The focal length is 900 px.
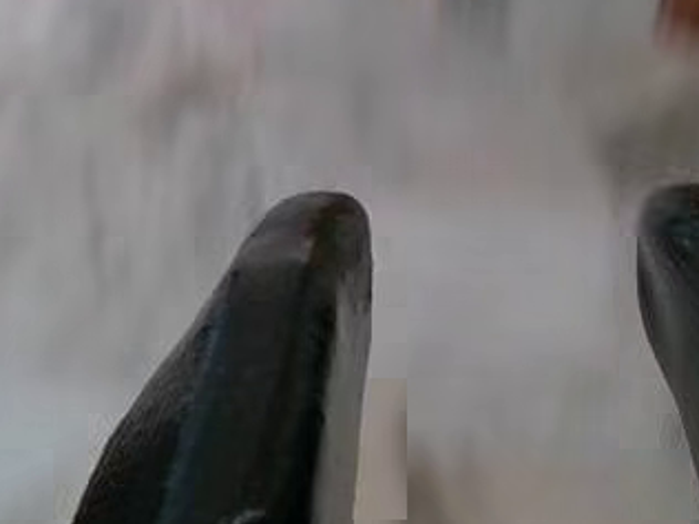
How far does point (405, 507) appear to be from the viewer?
32.17 inches

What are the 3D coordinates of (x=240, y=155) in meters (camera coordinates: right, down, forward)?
(-0.126, -0.124, 1.043)

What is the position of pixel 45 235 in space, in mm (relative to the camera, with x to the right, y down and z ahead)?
(-327, -30, 988)

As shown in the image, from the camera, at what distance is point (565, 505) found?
32.05 inches

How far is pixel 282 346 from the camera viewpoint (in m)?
0.07

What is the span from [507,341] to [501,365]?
0.088 ft

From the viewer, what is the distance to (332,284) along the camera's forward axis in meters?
0.07

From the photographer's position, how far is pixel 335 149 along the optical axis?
1041 mm

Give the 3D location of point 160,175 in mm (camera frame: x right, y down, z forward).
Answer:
(-214, -100, 1030)

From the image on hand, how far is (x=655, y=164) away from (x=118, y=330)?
611 millimetres

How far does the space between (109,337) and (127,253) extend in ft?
0.33

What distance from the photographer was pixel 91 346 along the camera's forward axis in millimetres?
903

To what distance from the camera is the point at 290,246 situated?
3.10 inches

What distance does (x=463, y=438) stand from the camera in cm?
84.2

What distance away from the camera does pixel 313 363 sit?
0.07 metres
